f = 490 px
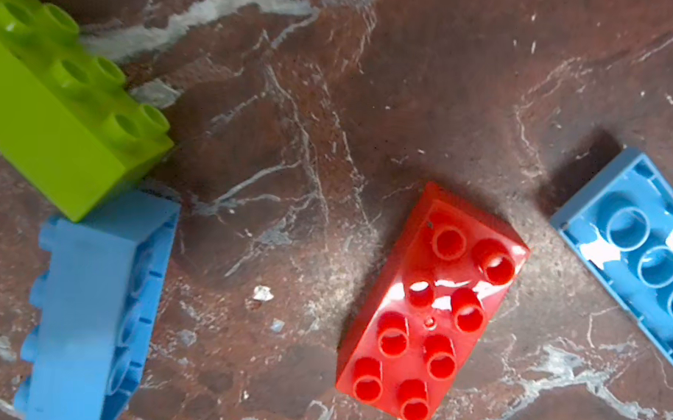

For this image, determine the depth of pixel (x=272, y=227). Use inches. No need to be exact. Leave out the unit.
6

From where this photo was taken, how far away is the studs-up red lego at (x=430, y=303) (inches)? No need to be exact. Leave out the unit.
5

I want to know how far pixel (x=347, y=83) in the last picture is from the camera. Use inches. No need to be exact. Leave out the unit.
6

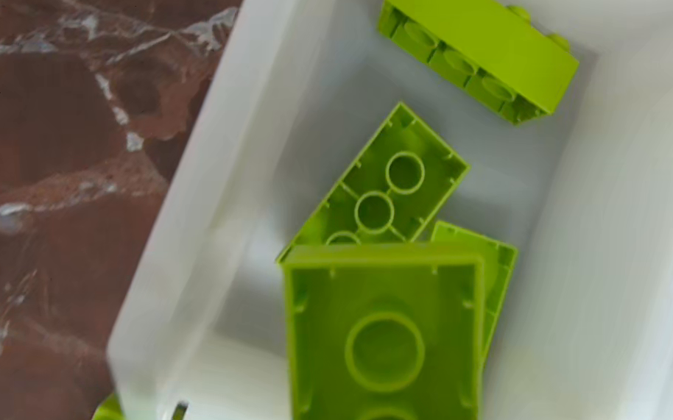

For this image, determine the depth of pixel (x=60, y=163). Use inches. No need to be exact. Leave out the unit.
7

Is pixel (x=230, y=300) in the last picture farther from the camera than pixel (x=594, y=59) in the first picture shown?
Yes.

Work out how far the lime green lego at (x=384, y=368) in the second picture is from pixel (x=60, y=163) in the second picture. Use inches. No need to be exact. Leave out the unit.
6

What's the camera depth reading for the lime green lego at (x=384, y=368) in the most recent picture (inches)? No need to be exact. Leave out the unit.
3

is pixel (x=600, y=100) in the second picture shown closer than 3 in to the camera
No.

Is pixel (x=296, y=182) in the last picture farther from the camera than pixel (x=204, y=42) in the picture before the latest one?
Yes.

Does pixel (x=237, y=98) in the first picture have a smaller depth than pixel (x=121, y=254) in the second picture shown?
Yes.

